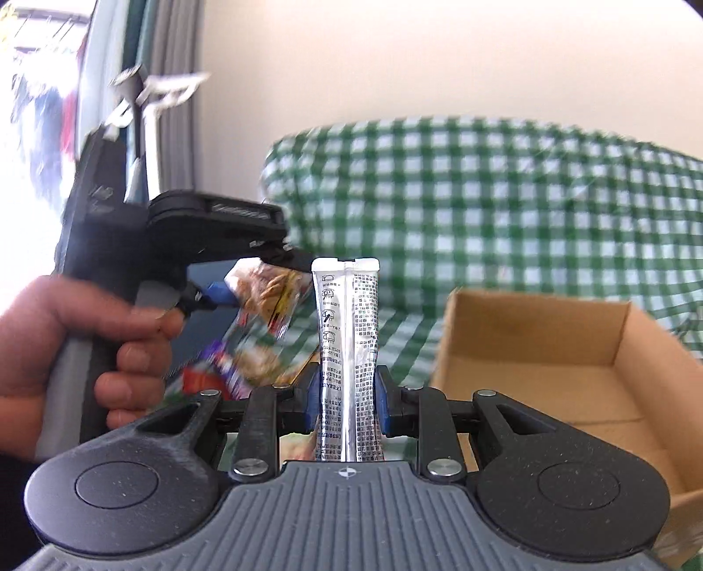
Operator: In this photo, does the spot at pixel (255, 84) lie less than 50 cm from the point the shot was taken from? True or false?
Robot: False
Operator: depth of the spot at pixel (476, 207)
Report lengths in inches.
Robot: 24.6 in
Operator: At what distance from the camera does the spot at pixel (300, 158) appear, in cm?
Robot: 69.6 cm
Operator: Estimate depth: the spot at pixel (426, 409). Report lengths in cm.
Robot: 8.3 cm
